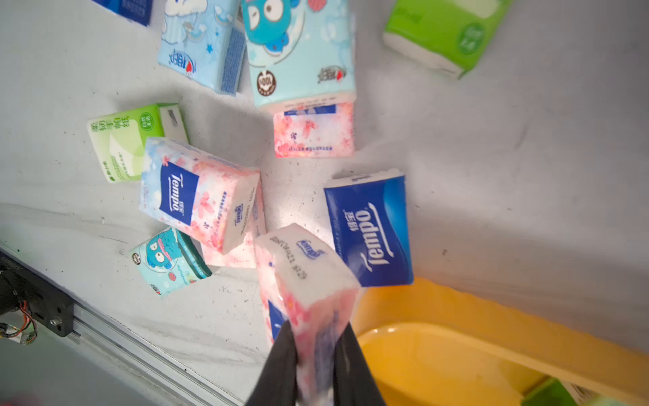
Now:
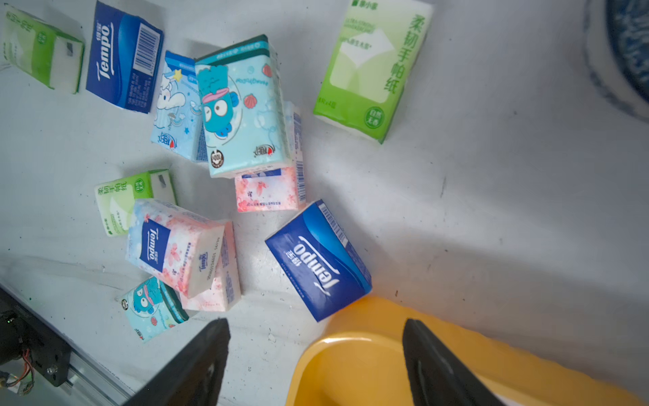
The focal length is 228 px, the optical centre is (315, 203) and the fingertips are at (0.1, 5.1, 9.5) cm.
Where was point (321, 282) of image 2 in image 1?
[369, 256]
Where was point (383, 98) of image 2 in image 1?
[489, 12]
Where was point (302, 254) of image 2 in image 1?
[363, 221]
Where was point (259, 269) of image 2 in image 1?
[290, 224]
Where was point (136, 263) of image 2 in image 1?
[154, 214]
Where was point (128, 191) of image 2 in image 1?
[132, 128]
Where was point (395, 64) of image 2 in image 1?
out of view
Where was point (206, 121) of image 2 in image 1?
[251, 29]
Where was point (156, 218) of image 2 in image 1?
[178, 161]
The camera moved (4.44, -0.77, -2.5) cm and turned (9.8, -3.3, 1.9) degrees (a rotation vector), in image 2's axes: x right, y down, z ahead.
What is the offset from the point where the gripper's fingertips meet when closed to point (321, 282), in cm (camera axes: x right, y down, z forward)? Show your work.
Same point in image 1: (369, 256)
Lens distortion: small
Corrected for the turn = (369, 256) rotated by (-9.8, 3.3, -1.9) degrees = (389, 298)
Disparity in x = 389 − 321 = 68 px
Pixels from centre = 389 − 315 = 74 px
Depth = (focal length × move right − pixels from centre × move ahead) / disparity = (228 × 4.44 − 74 × (-2.5)) / 68 = (1012.32 − (-185)) / 68 = 1197.32 / 68 = 17.6 cm
Right of the camera ≈ 0.4 cm
Down from the camera ≈ 5.7 cm
Offset = (right, down, depth) − fingertips = (0.4, 5.7, 17.6) − (0.1, 5.1, 9.5) = (0.3, 0.6, 8.1) cm
If I closed now, would that point be between the fingertips? no
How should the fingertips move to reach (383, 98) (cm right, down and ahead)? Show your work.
Same point in image 1: (489, 12)
Lens distortion: small
Corrected for the turn = (489, 12) rotated by (-9.8, 3.3, -1.9) degrees = (483, 59)
Disparity in x = 483 − 383 = 100 px
Pixels from centre = 483 − 315 = 168 px
Depth = (focal length × move right − pixels from centre × move ahead) / disparity = (228 × 4.44 − 168 × (-2.5)) / 100 = (1012.32 − (-420)) / 100 = 1432.32 / 100 = 14.3 cm
Right of the camera ≈ 4.3 cm
Down from the camera ≈ -6.1 cm
Offset = (right, down, depth) − fingertips = (4.3, -6.1, 14.3) − (0.1, 5.1, 9.5) = (4.2, -11.2, 4.8) cm
If I closed now, would that point be between the fingertips? no
